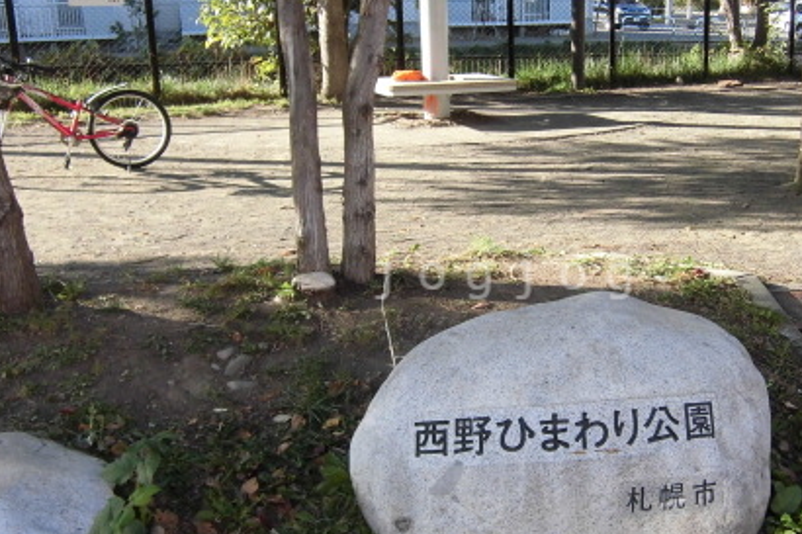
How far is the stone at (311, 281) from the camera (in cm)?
398.6
